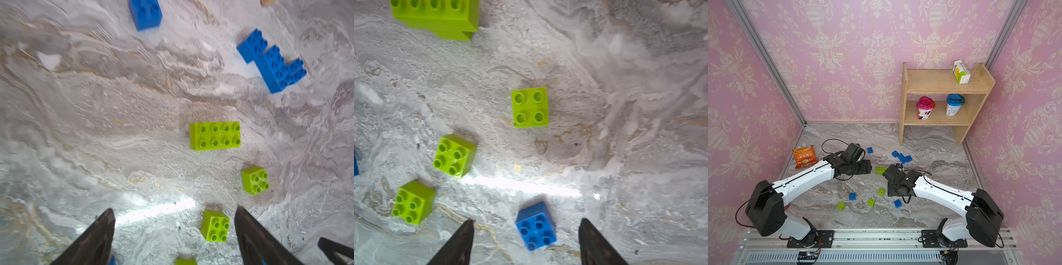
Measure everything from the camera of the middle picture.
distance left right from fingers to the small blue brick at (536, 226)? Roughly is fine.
Right 1 centimeter.
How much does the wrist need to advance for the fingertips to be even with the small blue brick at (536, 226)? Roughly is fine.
4 centimeters.
